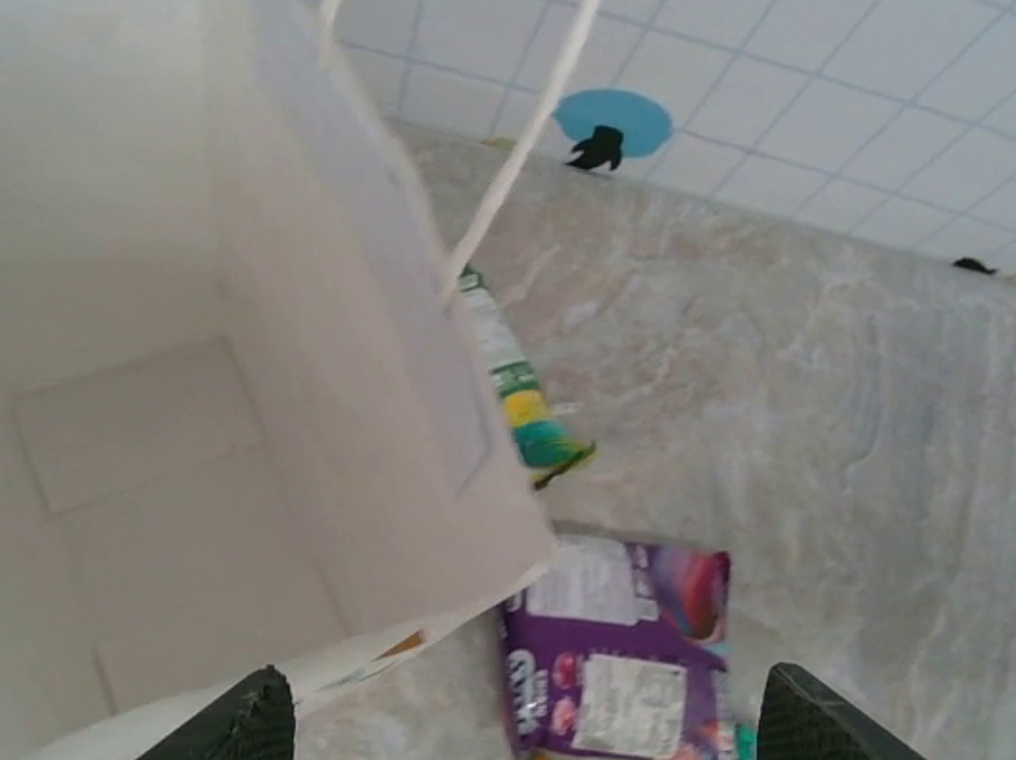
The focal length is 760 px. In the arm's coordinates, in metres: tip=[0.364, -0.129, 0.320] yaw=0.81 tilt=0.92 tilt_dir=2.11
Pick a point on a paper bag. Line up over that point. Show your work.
Paper bag: at (156, 367)
Going straight down, the gripper lands at: (311, 748)
Offset right in the image ≈ -0.103 m
Offset up in the image ≈ 0.194 m
Image right, in the arm's axes = (cos(yaw), sin(yaw)) = (cos(0.81), sin(0.81)) = (0.689, 0.724)
Image up, in the arm's axes = (-sin(yaw), cos(yaw)) = (-0.724, 0.689)
Move = offset right · image right + offset up · image up = -0.103 · (0.689, 0.724) + 0.194 · (-0.724, 0.689) = (-0.211, 0.059) m
Goal = tip + move = (0.364, -0.129) + (-0.211, 0.059) = (0.153, -0.070) m
Length of the move = √((-0.211)² + 0.059²) = 0.219 m
Lined up to begin with (within 0.02 m)? 0.219 ≥ 0.02, so no
